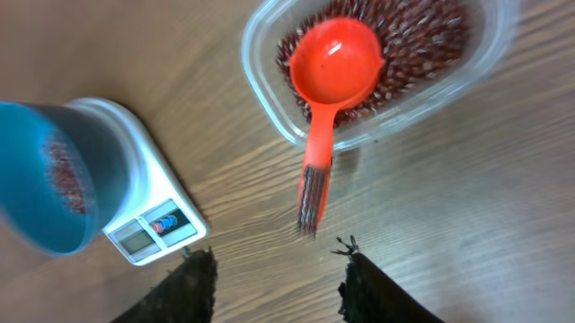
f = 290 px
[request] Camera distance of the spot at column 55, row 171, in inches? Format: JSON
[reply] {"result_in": 14.1}
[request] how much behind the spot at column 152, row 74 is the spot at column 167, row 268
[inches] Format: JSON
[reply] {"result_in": 3.4}
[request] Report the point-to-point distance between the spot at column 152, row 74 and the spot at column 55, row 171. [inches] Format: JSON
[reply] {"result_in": 7.0}
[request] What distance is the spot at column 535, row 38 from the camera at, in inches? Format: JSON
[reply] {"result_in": 8.3}
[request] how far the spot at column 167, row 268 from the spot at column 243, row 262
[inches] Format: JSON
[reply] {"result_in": 5.1}
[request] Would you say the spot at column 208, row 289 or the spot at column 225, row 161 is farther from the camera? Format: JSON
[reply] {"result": "spot at column 225, row 161"}
